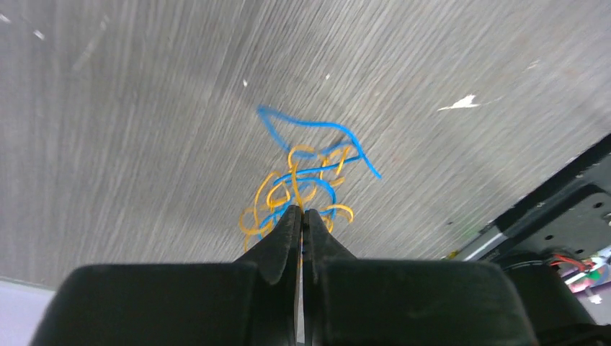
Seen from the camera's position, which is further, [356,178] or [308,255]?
[356,178]

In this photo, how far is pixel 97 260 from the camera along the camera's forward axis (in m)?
0.265

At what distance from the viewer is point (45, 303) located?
1.155 ft

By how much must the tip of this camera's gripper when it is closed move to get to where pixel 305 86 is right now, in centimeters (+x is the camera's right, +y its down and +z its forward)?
(0.2, -6.7, 2.4)

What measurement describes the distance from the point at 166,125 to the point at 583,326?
310 mm

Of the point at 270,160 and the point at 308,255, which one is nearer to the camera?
the point at 308,255

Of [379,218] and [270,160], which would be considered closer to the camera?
[270,160]

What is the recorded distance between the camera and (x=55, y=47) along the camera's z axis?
0.157 meters

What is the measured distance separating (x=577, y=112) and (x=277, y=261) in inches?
8.38

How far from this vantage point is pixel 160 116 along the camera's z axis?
7.18 inches

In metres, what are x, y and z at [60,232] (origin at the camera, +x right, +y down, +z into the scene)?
(-0.192, 0.045, 0.242)

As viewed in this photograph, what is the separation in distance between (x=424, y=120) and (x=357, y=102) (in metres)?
0.044

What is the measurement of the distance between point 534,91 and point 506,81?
0.020 meters

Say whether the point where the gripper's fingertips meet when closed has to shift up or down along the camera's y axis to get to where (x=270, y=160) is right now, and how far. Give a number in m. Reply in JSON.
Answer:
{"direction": "up", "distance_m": 0.027}

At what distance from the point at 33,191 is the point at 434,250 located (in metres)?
0.311

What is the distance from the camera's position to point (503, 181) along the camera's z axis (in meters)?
0.222

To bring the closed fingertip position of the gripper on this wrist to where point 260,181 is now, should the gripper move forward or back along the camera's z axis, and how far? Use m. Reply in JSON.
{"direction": "forward", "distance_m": 0.066}

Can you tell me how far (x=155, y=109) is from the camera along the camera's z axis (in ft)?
0.590

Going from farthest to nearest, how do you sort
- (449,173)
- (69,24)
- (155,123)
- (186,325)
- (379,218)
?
(379,218), (449,173), (155,123), (69,24), (186,325)

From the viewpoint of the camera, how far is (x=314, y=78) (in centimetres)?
17.1

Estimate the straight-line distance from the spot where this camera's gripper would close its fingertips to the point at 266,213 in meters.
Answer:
0.090

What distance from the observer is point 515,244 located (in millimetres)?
258

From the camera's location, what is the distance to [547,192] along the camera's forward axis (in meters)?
0.232

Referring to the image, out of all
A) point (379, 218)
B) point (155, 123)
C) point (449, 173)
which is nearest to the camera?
point (155, 123)

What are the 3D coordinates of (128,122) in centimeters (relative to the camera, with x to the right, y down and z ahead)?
(-10.5, -3.1, 18.4)

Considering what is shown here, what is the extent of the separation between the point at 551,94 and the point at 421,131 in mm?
75

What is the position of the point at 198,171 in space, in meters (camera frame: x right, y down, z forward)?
(-0.072, -0.003, 0.208)
